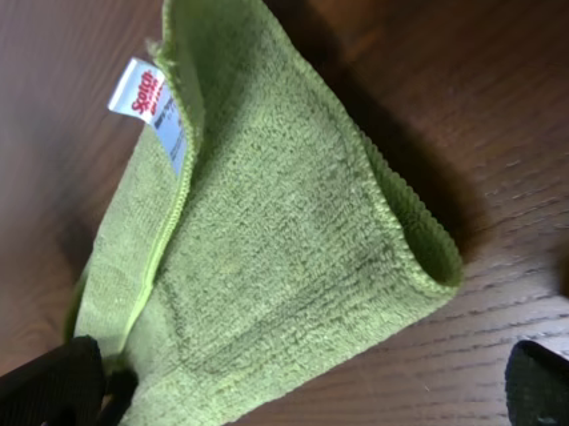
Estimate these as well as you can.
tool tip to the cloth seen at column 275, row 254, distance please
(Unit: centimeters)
6.2

